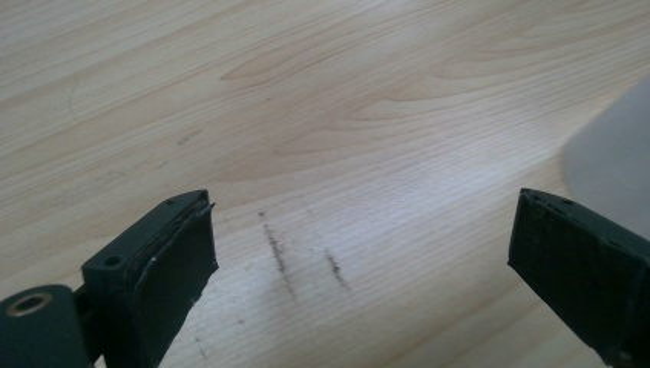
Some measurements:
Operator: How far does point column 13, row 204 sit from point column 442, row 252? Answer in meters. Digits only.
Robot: 0.204
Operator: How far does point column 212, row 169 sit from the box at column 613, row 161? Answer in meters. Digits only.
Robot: 0.190
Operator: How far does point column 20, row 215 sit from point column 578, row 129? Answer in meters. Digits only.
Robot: 0.273
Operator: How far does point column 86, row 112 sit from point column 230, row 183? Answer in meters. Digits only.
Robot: 0.093
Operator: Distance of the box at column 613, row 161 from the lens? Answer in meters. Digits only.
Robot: 0.154
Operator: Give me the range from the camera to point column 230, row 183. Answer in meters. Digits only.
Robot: 0.159
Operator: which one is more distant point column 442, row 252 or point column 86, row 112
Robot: point column 86, row 112
